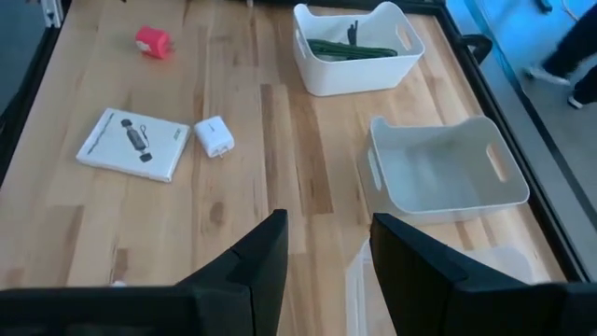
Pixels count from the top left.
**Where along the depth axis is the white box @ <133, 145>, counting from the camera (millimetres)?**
391 millimetres

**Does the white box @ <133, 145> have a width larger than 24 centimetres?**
no

